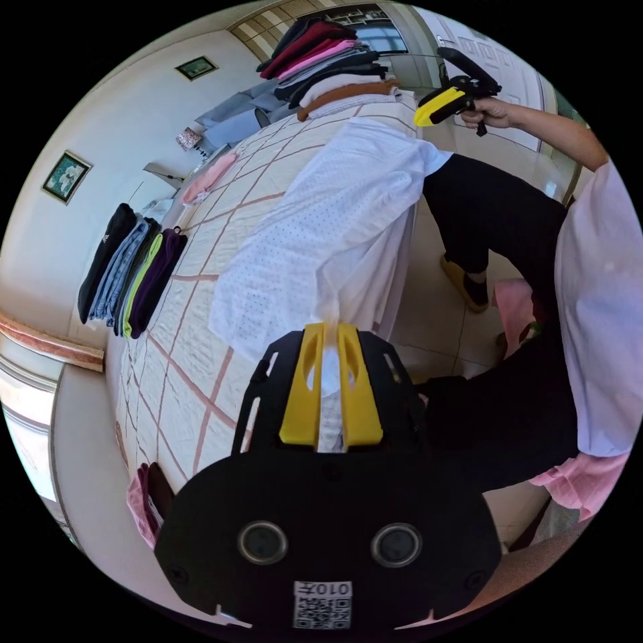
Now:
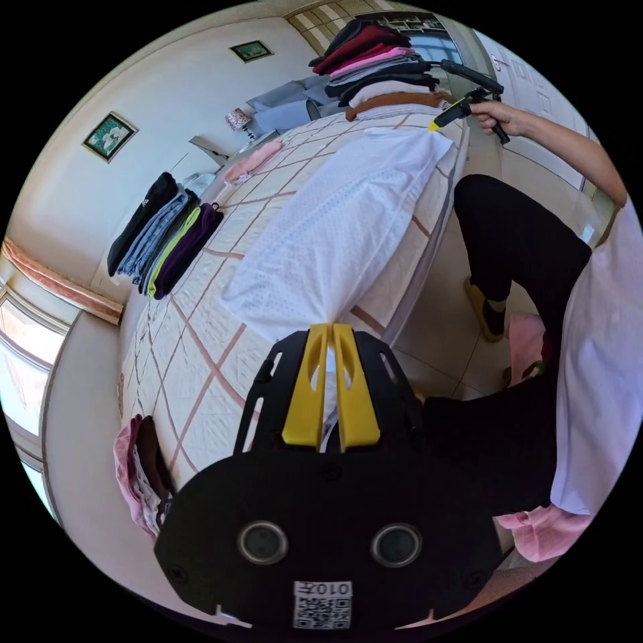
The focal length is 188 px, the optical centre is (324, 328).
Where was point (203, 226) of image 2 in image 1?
[167, 252]
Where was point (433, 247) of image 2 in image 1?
[410, 231]
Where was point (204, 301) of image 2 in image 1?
[183, 332]
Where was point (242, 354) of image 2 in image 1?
[235, 383]
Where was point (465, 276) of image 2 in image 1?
[440, 254]
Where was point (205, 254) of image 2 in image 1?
[175, 282]
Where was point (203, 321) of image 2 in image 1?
[186, 354]
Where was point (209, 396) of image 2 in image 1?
[211, 434]
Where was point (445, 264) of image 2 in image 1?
[418, 247]
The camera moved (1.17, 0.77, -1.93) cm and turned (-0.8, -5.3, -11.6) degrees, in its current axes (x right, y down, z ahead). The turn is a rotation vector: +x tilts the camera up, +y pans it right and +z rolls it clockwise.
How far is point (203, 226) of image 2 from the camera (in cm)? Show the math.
Match in image 1: (167, 252)
Lens distortion: too large to triangulate
Depth ≈ 50.7 cm
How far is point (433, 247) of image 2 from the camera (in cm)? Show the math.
Match in image 1: (410, 231)
Lens distortion: too large to triangulate
Depth ≈ 28.0 cm
